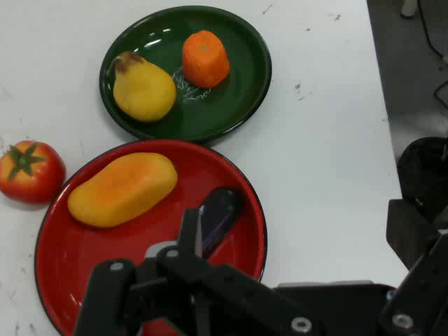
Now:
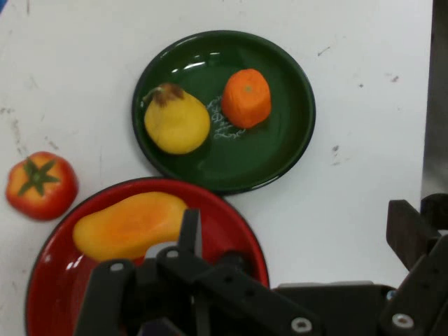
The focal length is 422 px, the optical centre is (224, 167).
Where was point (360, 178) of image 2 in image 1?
[324, 106]
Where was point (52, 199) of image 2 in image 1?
[40, 178]
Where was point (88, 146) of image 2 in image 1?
[68, 135]
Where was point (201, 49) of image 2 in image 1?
[155, 27]
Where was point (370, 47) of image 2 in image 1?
out of view
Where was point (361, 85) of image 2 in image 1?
[308, 29]
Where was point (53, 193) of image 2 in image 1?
[41, 172]
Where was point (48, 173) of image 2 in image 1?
[33, 154]
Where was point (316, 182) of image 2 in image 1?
[285, 118]
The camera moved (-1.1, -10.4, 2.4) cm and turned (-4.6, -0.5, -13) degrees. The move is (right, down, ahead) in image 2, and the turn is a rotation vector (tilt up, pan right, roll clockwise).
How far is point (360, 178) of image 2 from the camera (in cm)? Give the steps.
In image 1: (324, 106)
Lens distortion: small
Without the rotation = (324, 106) rotated by (4.6, 0.5, 13) degrees = (344, 96)
Shift in y = 96 - 178 = -82 px
Pixels from centre = 96 - 167 = -71 px
Depth = (focal length × move down - pixels from centre × move ahead) / shift = (422 × (-10.4) - (-71) × 2.4) / (-82) = (-4388.8 - (-170.4)) / (-82) = -4218.4 / (-82) = 51.4 cm
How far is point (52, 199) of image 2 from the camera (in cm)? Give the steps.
In image 1: (40, 178)
Lens distortion: small
Without the rotation = (40, 178) rotated by (4.6, 0.5, 13) degrees = (49, 103)
Shift in y = 103 - 199 = -96 px
Pixels from centre = 103 - 167 = -64 px
Depth = (focal length × move down - pixels from centre × move ahead) / shift = (422 × (-10.4) - (-64) × 2.4) / (-96) = (-4388.8 - (-153.6)) / (-96) = -4235.2 / (-96) = 44.1 cm
